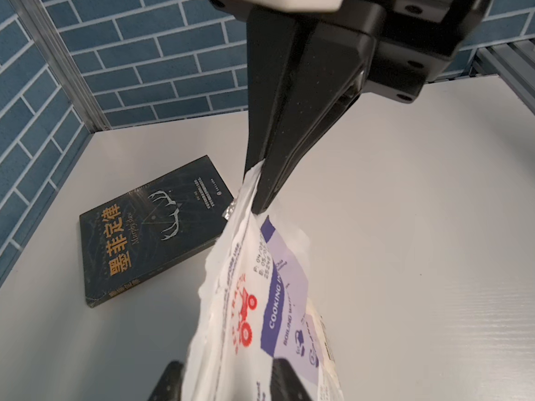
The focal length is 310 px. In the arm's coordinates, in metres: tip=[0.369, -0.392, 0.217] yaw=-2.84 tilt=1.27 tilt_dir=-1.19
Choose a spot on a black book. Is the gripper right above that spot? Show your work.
Black book: at (162, 221)
Where the gripper would land: (228, 364)
Gap right in the image ≈ -0.137 m
Gap up in the image ≈ 0.227 m
Image right, in the arm's axes = (cos(yaw), sin(yaw)) = (cos(-2.84), sin(-2.84)) = (-0.955, -0.297)
Image up, in the arm's axes = (-sin(yaw), cos(yaw)) = (0.297, -0.955)
Move = gap right × image right + gap up × image up = -0.137 × (-0.955, -0.297) + 0.227 × (0.297, -0.955) = (0.198, -0.176) m
Target = tip + move = (0.369, -0.392) + (0.198, -0.176) = (0.567, -0.568) m
Length of the move = √(0.198² + (-0.176)²) = 0.265 m
Lined up (within 0.02 m)? 0.265 ≥ 0.02, so no
